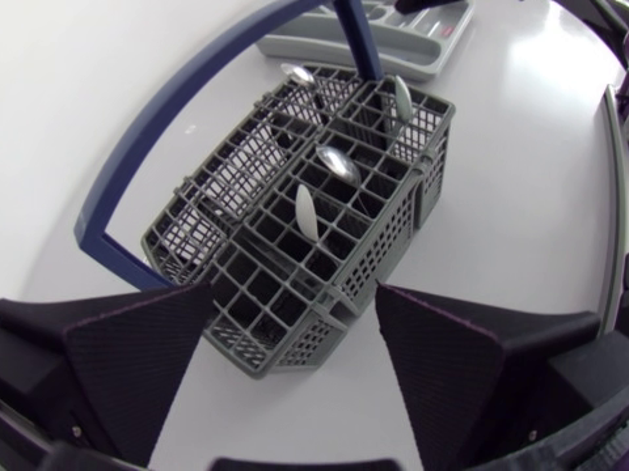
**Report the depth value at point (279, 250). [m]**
About 0.175 m

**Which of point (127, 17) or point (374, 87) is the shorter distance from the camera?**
Point (374, 87)

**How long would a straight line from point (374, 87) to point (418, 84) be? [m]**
About 0.202 m

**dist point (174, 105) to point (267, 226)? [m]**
About 0.098 m

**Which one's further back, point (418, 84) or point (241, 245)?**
Point (418, 84)

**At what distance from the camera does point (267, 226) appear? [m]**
About 0.183 m

